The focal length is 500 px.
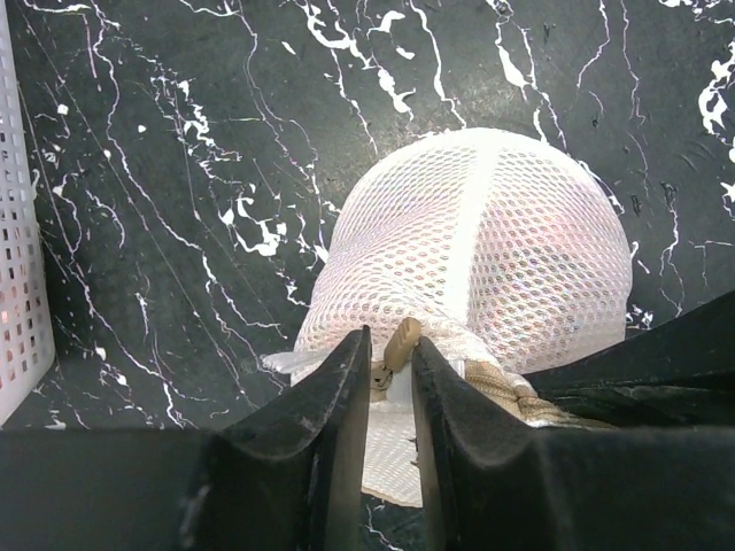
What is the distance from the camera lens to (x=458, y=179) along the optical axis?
0.216 m

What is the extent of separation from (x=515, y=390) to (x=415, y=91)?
0.212 metres

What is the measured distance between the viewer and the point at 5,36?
29.0cm

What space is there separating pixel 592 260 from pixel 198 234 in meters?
0.231

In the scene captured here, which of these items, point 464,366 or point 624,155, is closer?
point 464,366

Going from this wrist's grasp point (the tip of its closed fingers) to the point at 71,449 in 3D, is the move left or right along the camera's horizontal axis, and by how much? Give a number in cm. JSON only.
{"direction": "left", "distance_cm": 2.7}

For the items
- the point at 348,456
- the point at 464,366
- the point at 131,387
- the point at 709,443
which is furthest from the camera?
the point at 131,387

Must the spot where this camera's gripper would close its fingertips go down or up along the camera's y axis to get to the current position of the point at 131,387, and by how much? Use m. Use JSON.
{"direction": "down", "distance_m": 0.054}

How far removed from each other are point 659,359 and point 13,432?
0.123 m

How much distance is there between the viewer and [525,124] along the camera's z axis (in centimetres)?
29.6

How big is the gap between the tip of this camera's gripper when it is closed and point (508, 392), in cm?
3.7

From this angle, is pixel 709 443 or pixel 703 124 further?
pixel 703 124

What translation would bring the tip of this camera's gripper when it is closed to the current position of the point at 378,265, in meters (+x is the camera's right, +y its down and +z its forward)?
(-0.002, -0.024, 0.041)

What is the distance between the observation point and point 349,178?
1.006 feet

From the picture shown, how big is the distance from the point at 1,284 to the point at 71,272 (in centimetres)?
6.0

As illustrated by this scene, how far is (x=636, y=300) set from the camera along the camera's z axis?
12.12 inches

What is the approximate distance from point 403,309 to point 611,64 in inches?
8.83

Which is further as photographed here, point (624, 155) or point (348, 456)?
point (624, 155)

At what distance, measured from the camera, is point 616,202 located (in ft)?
0.982

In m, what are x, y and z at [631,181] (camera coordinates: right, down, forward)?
(0.163, -0.058, 0.297)

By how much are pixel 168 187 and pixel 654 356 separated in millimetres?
285

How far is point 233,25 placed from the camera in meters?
0.297

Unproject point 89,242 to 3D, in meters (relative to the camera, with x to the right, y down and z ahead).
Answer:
(-0.175, -0.021, 0.321)

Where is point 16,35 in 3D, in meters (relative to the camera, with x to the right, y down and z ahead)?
(-0.207, -0.142, 0.304)

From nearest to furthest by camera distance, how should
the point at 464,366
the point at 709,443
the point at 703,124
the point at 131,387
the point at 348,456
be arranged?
1. the point at 709,443
2. the point at 348,456
3. the point at 464,366
4. the point at 703,124
5. the point at 131,387

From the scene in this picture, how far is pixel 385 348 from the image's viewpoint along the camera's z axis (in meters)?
0.164

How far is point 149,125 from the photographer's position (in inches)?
12.13
